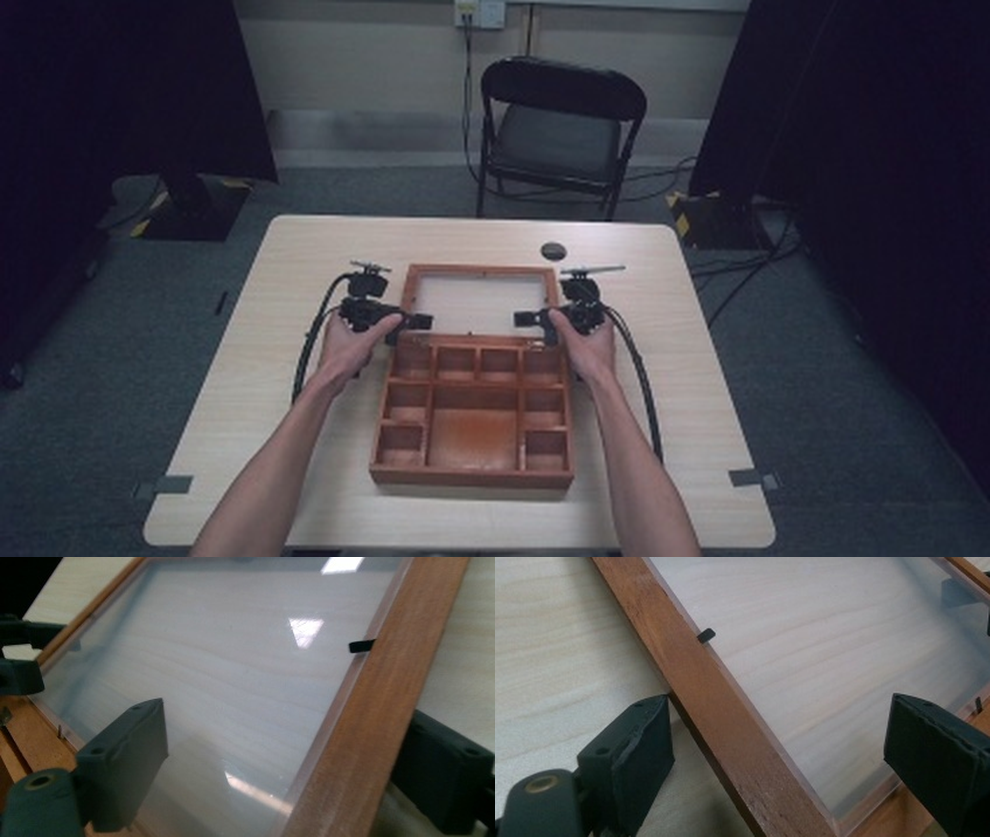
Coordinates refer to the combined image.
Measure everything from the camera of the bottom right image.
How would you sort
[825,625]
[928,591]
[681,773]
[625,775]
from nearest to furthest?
1. [625,775]
2. [681,773]
3. [825,625]
4. [928,591]

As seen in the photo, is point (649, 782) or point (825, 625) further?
point (825, 625)

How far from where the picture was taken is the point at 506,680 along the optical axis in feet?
0.343

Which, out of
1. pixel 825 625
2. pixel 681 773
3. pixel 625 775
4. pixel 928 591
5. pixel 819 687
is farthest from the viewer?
pixel 928 591

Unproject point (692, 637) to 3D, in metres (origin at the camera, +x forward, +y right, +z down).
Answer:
(0.093, -0.016, -0.019)

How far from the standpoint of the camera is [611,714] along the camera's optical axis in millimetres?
113

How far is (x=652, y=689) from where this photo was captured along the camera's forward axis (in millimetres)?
121

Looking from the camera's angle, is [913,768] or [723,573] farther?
[723,573]

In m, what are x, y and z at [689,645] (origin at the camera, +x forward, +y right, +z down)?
(0.092, -0.017, -0.016)

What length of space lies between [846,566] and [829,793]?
16.9 centimetres

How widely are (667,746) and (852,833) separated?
59 millimetres

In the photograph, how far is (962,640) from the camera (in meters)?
0.236

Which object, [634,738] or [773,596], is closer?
[634,738]

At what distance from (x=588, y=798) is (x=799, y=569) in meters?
0.182

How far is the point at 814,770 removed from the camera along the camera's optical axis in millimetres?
136

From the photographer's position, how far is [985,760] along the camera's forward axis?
0.196ft

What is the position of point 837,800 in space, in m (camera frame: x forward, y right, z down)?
(0.134, 0.044, 0.047)

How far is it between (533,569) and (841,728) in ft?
0.523

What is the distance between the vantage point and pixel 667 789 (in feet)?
0.361

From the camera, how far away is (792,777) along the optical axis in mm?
80

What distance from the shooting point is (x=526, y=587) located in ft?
0.394

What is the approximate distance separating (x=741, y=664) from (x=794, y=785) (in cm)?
7.8
